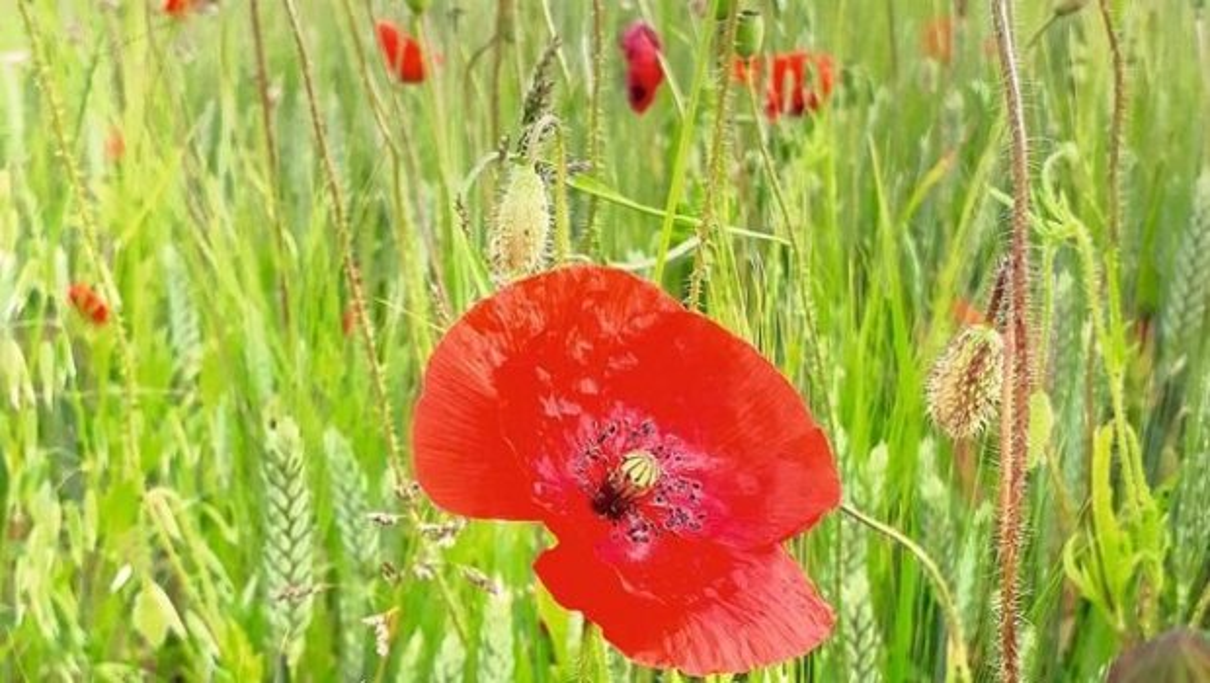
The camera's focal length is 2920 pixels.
From the lens, the poppy seed pod located at (520, 225) is about 51.5 cm away.
The poppy petal located at (656, 385) is at a depth of 48.4 cm.
As far as I can tell, the spot at pixel (574, 484) is 47.6 cm from the camera.
The camera is separated from the red poppy flower located at (635, 463) by 46.9 cm.
The distance from the red poppy flower located at (635, 463) to the poppy petal located at (656, 385) is 2.0 cm.
In the real scene, the dark flower center located at (639, 479) and the poppy seed pod located at (520, 225) are separated by 6.6 cm, point to point.
